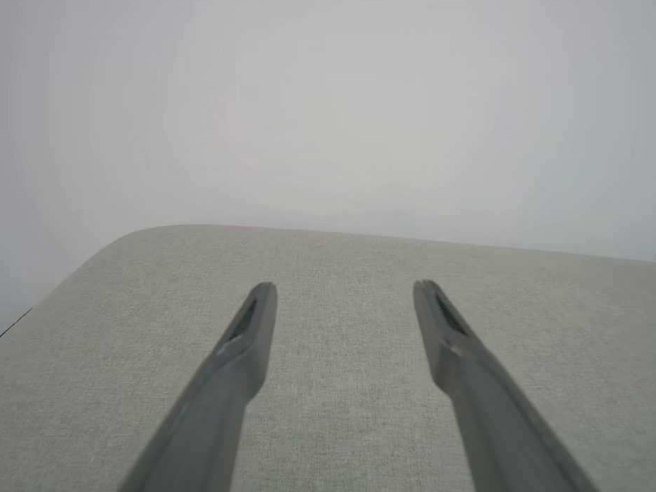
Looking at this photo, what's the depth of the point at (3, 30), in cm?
It's roughly 41.9 cm from the lens.

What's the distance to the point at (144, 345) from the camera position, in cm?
I'd say 27.1 cm.

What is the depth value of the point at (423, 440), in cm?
It's 21.4 cm away.

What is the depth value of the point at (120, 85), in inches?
The depth is 18.3 in.

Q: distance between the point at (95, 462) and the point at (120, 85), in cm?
Just about 45.7 cm.

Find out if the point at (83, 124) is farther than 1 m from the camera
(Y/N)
N

